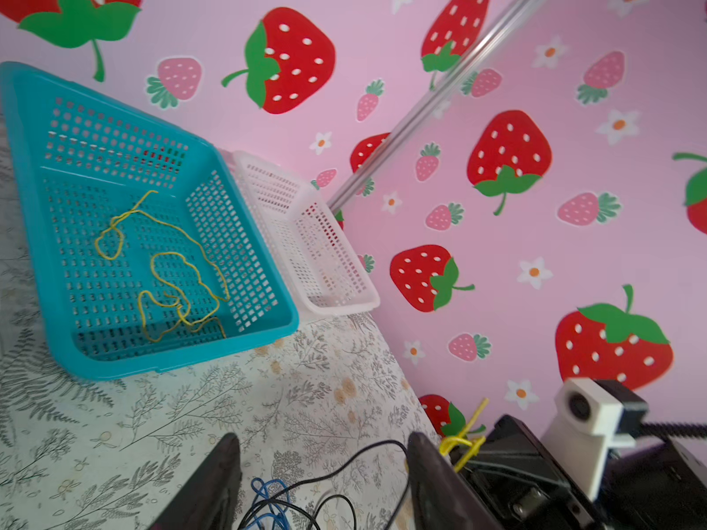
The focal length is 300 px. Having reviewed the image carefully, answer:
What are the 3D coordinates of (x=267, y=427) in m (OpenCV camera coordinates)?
(-0.120, 0.209, 0.388)

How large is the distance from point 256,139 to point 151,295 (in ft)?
1.315

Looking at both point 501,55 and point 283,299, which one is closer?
point 283,299

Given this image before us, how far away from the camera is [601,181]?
65.2 cm

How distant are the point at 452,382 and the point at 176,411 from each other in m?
0.656

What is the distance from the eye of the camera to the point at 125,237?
38.5cm

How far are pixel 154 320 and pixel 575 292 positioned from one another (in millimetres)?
774

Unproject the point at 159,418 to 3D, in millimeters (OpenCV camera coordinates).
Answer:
(-211, 155, 296)

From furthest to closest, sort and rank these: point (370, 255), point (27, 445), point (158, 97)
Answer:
point (370, 255), point (158, 97), point (27, 445)

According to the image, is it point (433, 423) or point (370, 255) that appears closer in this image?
point (433, 423)

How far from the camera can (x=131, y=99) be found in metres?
0.447

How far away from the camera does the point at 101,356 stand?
0.283 metres

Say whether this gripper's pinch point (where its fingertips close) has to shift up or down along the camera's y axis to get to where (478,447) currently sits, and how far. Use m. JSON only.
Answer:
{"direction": "down", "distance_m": 0.090}

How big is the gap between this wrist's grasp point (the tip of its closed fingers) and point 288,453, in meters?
0.362

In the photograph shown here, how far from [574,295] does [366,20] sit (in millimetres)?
657

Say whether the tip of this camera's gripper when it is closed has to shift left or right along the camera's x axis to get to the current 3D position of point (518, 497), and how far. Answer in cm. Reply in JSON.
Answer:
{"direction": "right", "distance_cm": 14.7}

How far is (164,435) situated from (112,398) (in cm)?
6.4

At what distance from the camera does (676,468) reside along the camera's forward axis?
0.865 ft

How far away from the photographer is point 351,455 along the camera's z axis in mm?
474

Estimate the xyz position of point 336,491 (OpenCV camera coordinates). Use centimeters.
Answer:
(-2.7, 30.5, 41.2)

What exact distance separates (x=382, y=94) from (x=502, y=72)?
0.287 meters

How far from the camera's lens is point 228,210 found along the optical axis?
0.465 m

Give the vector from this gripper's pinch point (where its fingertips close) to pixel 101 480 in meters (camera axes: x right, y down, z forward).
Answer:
(-0.215, 0.124, 0.144)

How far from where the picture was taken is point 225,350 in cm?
28.7

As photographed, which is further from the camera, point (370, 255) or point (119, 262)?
point (370, 255)

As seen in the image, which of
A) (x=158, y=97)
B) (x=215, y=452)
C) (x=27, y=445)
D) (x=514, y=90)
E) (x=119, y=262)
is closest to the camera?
(x=215, y=452)

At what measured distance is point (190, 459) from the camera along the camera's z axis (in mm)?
296
